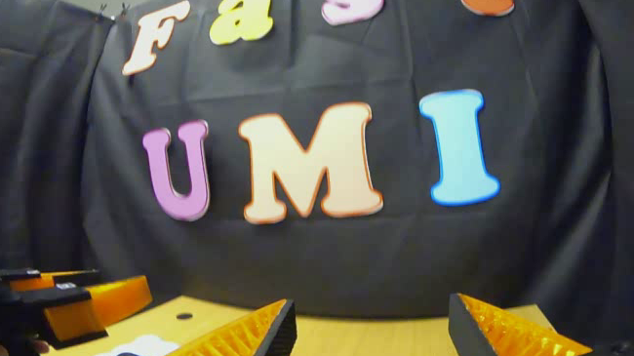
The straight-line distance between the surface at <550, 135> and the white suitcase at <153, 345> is 115.9 centimetres.
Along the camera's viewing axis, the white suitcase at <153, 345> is 59.8 centimetres out.
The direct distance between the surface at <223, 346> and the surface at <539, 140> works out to 77.3 centimetres.
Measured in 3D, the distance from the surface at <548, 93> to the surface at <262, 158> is 76.3 centimetres.
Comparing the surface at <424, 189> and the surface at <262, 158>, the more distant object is the surface at <262, 158>.
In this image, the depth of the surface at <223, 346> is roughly 10.7 centimetres.
